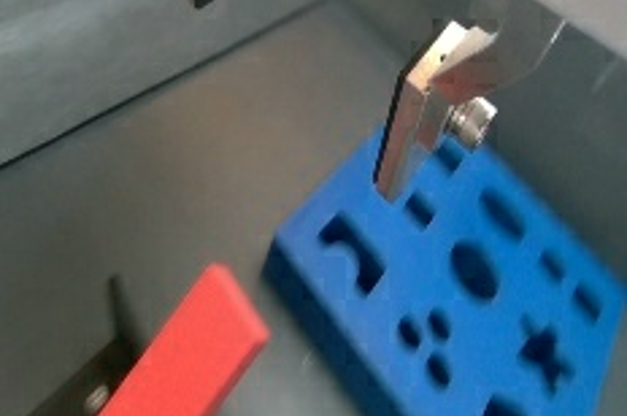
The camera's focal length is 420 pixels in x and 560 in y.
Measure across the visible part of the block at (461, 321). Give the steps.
Physical size ~ 23.9 cm
Edge pixels: (366, 415), (562, 225)
Size in pixels = sqrt((562 - 366)**2 + (415 - 225)**2) = 273 px
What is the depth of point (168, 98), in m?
0.430
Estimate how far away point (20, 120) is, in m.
0.352
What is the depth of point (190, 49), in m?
0.450
